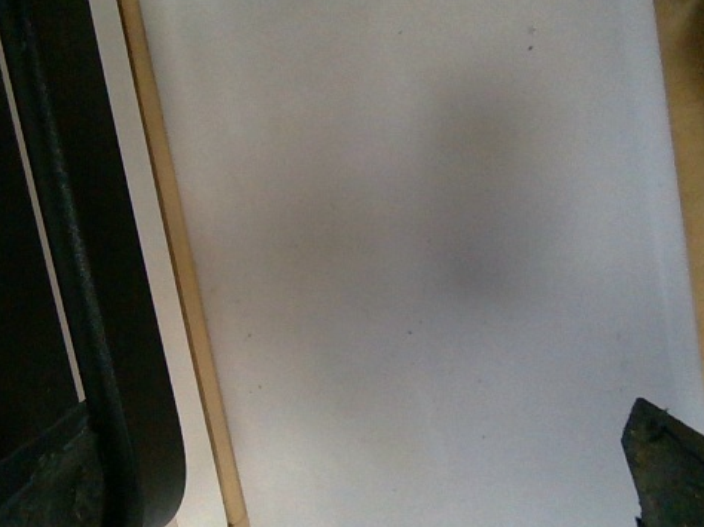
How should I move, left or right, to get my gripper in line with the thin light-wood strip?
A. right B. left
B.
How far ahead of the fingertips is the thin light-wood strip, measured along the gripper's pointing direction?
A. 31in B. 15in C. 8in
C.
